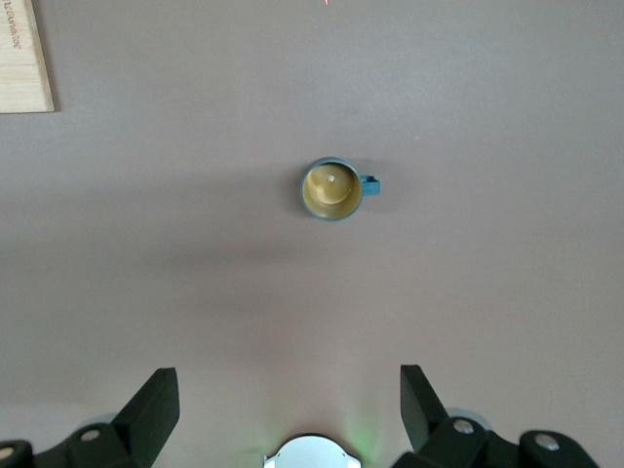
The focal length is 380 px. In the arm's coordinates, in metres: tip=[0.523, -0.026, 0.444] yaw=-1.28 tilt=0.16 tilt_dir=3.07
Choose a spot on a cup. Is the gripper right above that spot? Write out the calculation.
Cup: at (334, 189)
Going straight down, the gripper lands at: (320, 201)
Gap right in the image: about 0.023 m
Gap up in the image: about 0.018 m
Image right, in the arm's axes = (cos(yaw), sin(yaw)) = (cos(-1.28), sin(-1.28)) = (0.287, -0.958)
Image up, in the arm's axes = (-sin(yaw), cos(yaw)) = (0.958, 0.287)
Move = gap right * image right + gap up * image up = 0.023 * (0.287, -0.958) + 0.018 * (0.958, 0.287) = (0.024, -0.017) m
Goal = tip + move = (0.523, -0.026) + (0.024, -0.017) = (0.547, -0.043) m
Distance to move = sqrt(0.024^2 + (-0.017)^2) = 0.029 m
Lined up (within 0.02 m)? 0.029 >= 0.02, so no
